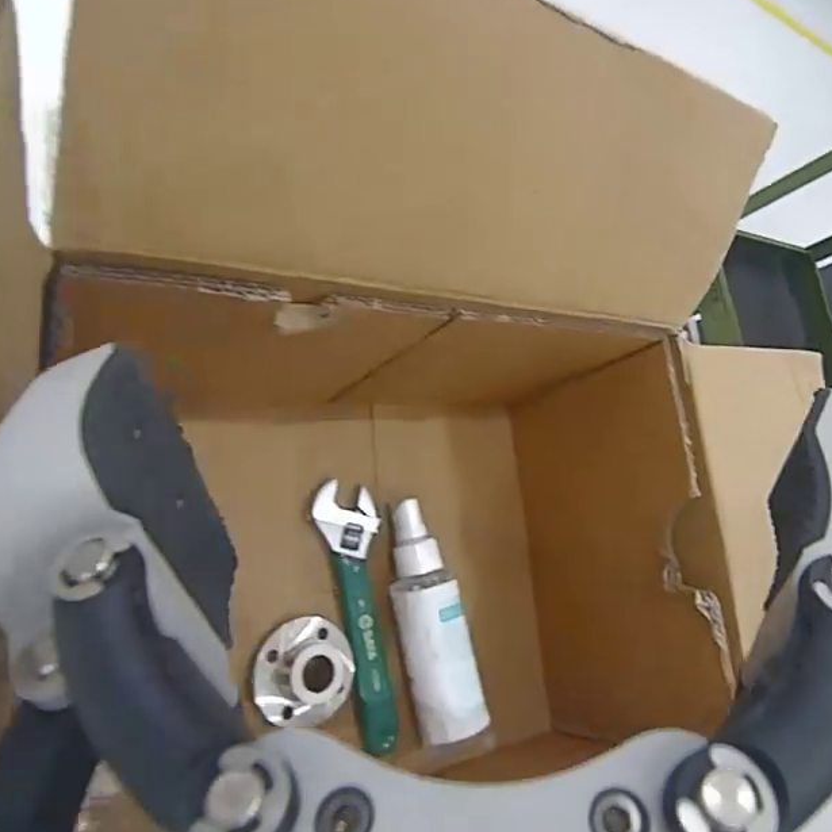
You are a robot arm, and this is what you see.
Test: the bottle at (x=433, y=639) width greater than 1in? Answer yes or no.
Yes
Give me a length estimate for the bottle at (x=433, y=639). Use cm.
13.3cm
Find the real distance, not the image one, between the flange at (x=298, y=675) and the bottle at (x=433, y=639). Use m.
0.072m
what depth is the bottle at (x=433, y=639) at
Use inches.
13.8in
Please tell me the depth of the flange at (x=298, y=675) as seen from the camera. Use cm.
32.8cm
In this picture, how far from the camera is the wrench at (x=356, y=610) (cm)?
36.0cm
